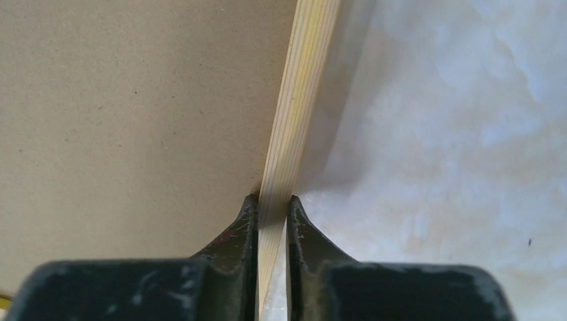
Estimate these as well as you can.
Depth reading at the spot at 124,208? Use inches. Leave out the unit.
=> 6.9
What's the z-distance of the spot at 64,35 from the camera? Use inches. Leave out the unit.
=> 5.4
How far is the spot at 64,35 to the spot at 375,212? Use inches. Leave out the unit.
=> 7.0
How far does the spot at 218,153 sit from the spot at 124,208? Use inches. Leave out the unit.
=> 3.0
In terms of depth, which comes first from the camera: the spot at 350,236 or the spot at 23,255?
=> spot at 350,236
So how far away from us is the spot at 218,153 in this picture? Use inches. Leave out the unit.
=> 5.9
Please tell me the depth of the spot at 375,212 as seen from the camera. Use inches. Leave out the unit.
=> 6.1
Is distance camera to the spot at 58,80 smaller than 10 in? Reply YES or NO.
=> YES
